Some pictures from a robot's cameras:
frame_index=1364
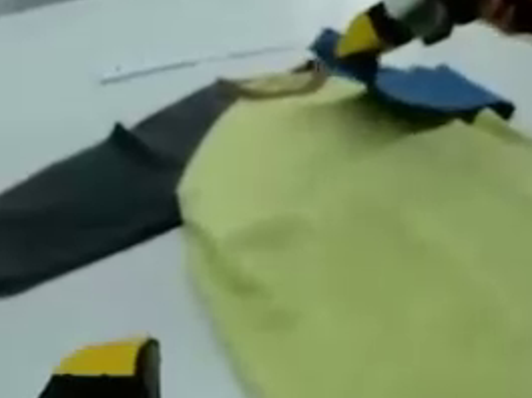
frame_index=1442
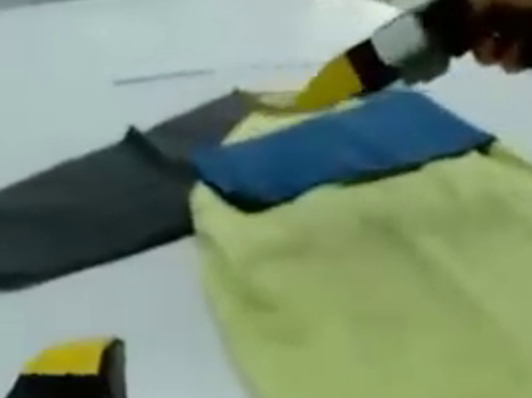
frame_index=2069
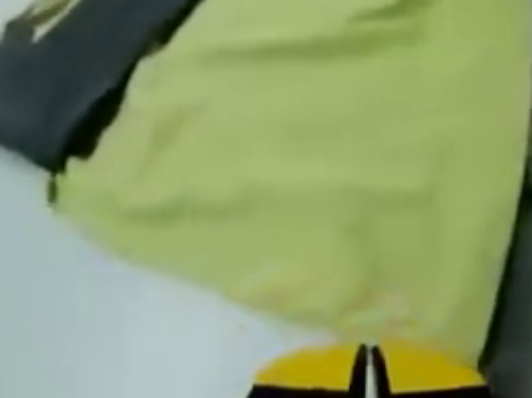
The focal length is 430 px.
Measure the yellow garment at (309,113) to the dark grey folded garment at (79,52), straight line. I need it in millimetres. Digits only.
184
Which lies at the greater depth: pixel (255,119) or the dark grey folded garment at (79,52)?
dark grey folded garment at (79,52)
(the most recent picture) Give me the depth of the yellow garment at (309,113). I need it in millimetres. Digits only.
222
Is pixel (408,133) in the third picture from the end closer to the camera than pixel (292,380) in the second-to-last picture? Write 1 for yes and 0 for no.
0
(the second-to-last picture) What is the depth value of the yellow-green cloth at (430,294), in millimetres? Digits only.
244
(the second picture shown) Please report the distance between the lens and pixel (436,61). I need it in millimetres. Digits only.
264
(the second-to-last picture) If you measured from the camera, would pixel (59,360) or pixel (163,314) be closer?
pixel (59,360)
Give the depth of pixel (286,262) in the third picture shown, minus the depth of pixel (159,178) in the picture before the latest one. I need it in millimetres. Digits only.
-143
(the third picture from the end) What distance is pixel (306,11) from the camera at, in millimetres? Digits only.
739
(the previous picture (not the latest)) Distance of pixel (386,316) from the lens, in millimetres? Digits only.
231
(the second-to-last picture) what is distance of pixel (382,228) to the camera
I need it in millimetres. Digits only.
293
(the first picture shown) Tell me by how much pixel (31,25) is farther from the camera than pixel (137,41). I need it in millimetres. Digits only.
140
